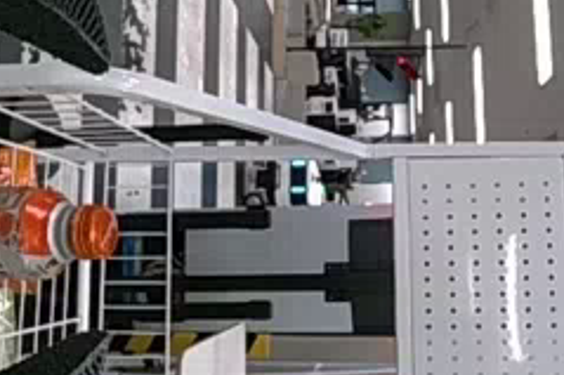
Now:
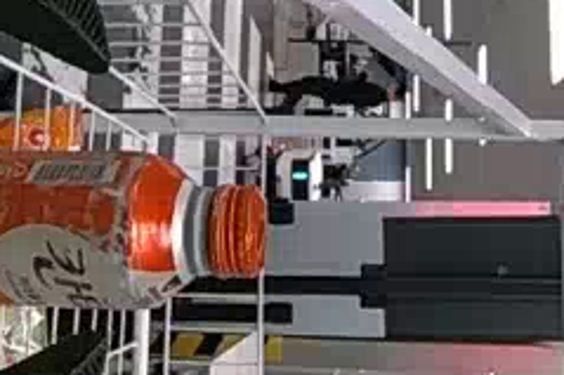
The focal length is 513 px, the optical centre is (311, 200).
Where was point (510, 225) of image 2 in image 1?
hidden
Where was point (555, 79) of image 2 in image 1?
[542, 79]
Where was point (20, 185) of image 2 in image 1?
out of view
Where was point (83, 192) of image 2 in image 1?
out of view
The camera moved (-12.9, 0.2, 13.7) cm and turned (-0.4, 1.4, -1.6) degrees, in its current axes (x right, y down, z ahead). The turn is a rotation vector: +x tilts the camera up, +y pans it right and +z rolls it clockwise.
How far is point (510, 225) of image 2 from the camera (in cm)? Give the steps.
In image 1: hidden, so can't triangulate
Estimated depth: about 134.5 cm
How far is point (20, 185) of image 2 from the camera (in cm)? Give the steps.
In image 1: out of view, so can't triangulate
Estimated depth: about 18.7 cm
